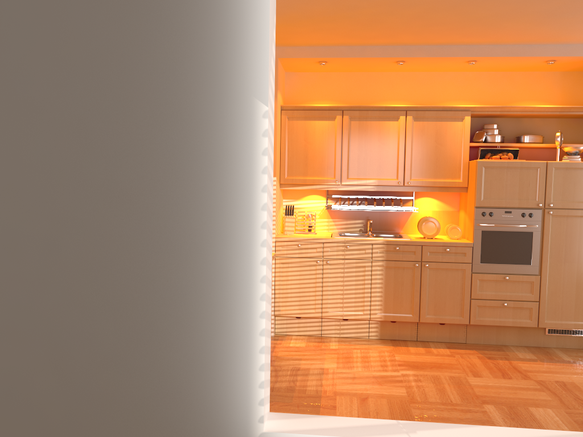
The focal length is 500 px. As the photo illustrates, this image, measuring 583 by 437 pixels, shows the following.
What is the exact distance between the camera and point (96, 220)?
3.84 ft

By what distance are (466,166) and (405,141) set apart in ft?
2.03

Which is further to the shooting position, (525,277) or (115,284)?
(525,277)

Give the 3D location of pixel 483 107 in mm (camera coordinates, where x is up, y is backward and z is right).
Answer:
(1039, -4711, 1788)

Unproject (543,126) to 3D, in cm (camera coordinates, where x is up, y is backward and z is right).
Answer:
(91, -499, 249)

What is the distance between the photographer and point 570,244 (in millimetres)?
4480

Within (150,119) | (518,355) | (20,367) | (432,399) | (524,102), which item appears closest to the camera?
(150,119)

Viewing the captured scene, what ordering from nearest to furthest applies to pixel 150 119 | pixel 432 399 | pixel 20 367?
pixel 150 119 → pixel 20 367 → pixel 432 399

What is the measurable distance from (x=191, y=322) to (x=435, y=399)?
2803 mm

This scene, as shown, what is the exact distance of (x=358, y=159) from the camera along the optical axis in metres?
4.87

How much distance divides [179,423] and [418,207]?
4.31 m

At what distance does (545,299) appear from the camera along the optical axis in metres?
4.52

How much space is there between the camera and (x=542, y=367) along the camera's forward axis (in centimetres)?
412

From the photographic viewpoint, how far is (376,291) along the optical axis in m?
4.67

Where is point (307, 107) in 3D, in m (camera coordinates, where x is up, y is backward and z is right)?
(1.08, -4.88, 0.15)

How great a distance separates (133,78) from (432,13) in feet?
10.0

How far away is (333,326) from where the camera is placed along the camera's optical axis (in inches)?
190

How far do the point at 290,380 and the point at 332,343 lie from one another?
0.96 meters

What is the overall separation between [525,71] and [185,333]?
488 cm

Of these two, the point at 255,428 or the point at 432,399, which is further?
the point at 432,399

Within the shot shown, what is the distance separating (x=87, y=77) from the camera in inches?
45.2

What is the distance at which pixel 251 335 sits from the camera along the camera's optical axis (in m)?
1.15
